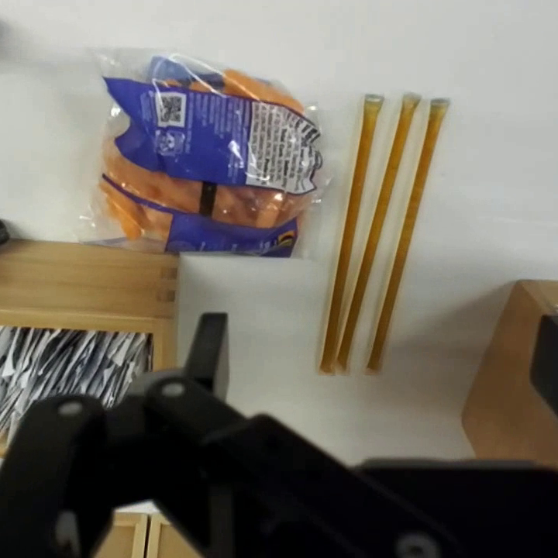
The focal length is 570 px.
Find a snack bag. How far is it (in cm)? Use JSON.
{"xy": [211, 180], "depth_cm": 24.2}
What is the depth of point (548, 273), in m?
0.32
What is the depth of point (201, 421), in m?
0.10
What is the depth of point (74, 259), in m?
0.27
